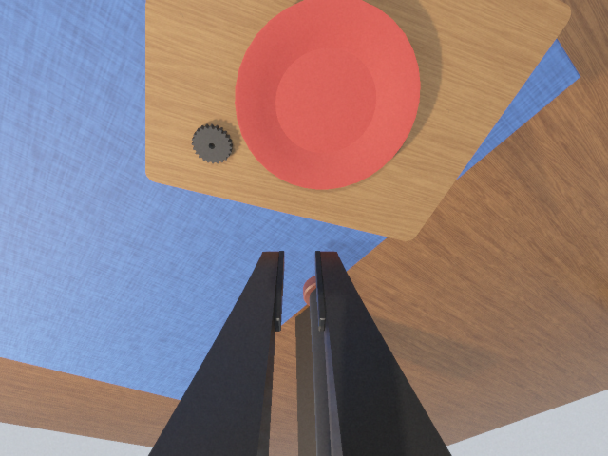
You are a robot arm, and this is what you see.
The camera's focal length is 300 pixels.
Does the gap between the lens and the gear at 215,138 exceed 500 mm?
No.

Roughly how far is the gear at 215,138 from the plate at 327,93 in the actual scene?
155 mm.

distance from camera to the plate at 327,93?
375 mm.

From this vantage point, how far off is point 195,256?
542 mm.

which of point 218,218 and point 100,324 does the camera see from farther away
Point 100,324.

